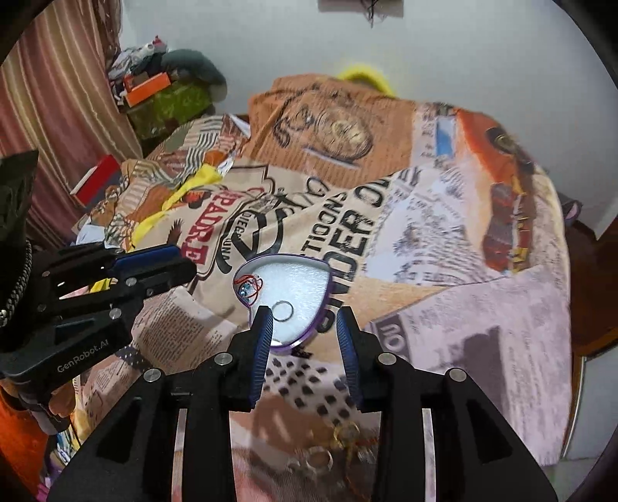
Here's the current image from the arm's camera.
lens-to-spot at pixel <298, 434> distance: 141mm
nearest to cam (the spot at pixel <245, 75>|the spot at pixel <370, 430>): the spot at pixel <370, 430>
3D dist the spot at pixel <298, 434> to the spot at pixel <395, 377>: 124mm
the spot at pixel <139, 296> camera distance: 106mm
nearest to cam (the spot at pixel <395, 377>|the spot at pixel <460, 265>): the spot at pixel <395, 377>
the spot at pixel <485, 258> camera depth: 238mm
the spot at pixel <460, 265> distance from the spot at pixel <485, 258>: 63mm
